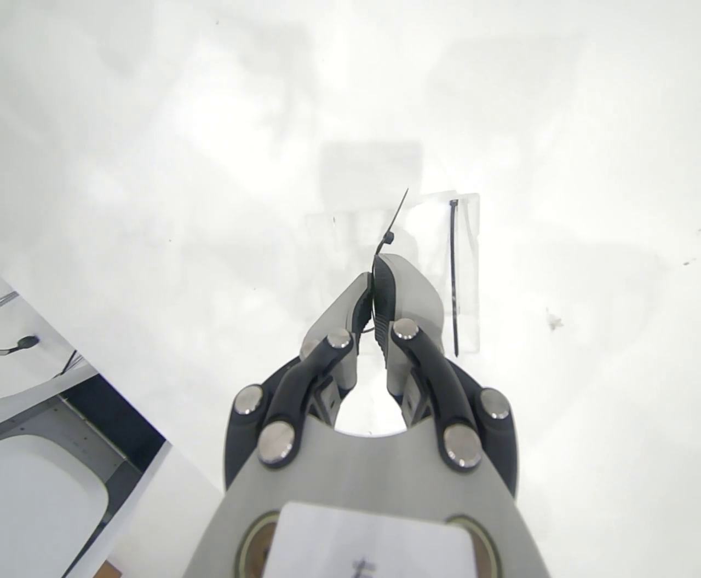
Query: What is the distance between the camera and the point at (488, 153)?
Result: 148 mm
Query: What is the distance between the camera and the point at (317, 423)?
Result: 64 mm
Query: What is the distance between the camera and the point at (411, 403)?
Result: 82 mm
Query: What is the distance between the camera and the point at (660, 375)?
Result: 173 mm
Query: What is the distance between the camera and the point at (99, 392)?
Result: 451 mm
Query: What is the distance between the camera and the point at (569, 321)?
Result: 172 mm
